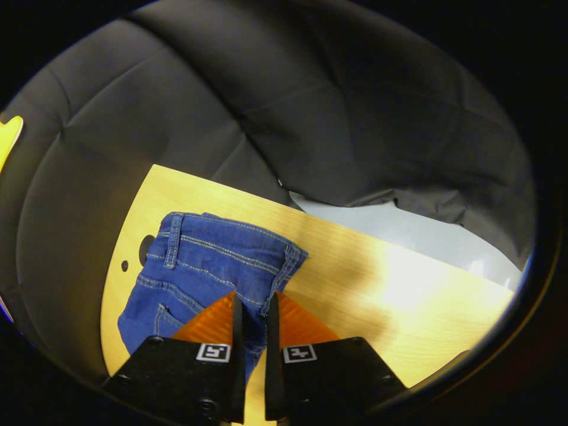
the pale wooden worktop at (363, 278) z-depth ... 13.2 centimetres
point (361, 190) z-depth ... 69.7 centimetres
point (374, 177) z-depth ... 61.0 centimetres
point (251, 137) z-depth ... 51.0 centimetres
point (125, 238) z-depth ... 27.0 centimetres
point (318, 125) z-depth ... 42.8 centimetres
